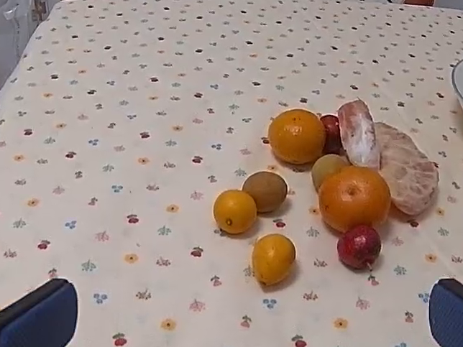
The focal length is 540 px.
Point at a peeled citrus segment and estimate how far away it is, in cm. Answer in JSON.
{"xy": [410, 174], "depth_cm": 35.2}
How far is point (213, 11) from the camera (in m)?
0.61
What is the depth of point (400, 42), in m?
0.60
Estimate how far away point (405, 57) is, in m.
0.56
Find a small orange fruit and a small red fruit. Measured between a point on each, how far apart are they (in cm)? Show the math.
Small orange fruit: pixel (234, 210), depth: about 31.0 cm
Small red fruit: pixel (359, 246), depth: about 29.6 cm
Offset across the image: about 7.3 cm
Depth offset = 31.0 - 29.6 = 1.4 cm
Straight-line distance = sqrt(offset across the image^2 + depth offset^2) = sqrt(7.3^2 + 1.4^2) = 7.4 cm
